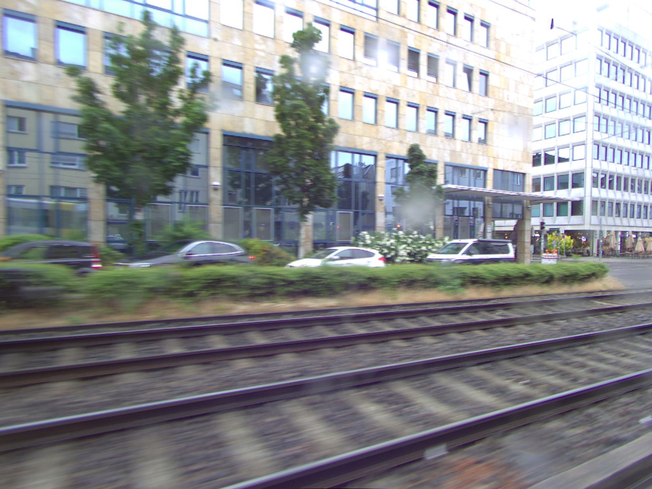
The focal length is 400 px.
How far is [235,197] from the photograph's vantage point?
20211 mm

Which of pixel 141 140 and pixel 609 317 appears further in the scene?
pixel 141 140

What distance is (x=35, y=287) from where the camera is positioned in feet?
13.4

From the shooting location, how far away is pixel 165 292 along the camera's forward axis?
7.89 meters

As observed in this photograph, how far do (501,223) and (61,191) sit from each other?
5527 cm

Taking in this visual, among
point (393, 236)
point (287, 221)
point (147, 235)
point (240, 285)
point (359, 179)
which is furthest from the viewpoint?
point (359, 179)

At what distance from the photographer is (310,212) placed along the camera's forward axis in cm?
2221

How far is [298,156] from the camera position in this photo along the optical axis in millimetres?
17077

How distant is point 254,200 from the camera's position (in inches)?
814

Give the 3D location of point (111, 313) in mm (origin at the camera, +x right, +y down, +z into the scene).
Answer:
(-3653, 1139, 6975)

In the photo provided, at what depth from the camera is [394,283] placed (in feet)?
34.3

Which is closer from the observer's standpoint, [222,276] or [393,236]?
[222,276]

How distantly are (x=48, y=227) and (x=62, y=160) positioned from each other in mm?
15298

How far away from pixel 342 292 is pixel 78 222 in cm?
1321

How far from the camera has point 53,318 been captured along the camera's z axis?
258 inches

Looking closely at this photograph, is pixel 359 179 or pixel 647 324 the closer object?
pixel 647 324

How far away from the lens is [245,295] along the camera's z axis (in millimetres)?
8651

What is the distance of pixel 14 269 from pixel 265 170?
17.5 metres

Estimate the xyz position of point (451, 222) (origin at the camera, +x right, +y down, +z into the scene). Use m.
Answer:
(8.71, -1.47, 27.58)

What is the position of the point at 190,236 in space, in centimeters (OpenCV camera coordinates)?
(-497, -30, 1494)

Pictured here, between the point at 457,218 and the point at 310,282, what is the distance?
20.8m

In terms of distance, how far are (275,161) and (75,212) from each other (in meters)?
8.54

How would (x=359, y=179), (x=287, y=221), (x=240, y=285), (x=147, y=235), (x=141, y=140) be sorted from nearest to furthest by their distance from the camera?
(x=240, y=285)
(x=141, y=140)
(x=147, y=235)
(x=287, y=221)
(x=359, y=179)
